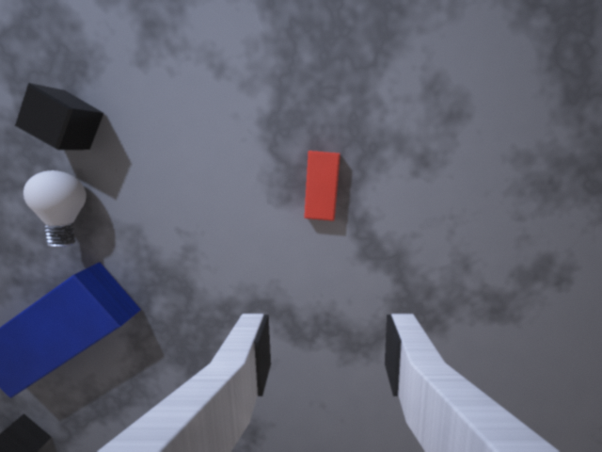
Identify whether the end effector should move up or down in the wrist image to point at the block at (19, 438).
down
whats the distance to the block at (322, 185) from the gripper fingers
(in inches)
5.1
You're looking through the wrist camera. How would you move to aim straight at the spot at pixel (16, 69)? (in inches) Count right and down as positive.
[-8.8, -5.1]
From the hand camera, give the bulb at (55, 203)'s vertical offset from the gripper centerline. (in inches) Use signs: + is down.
-1.4
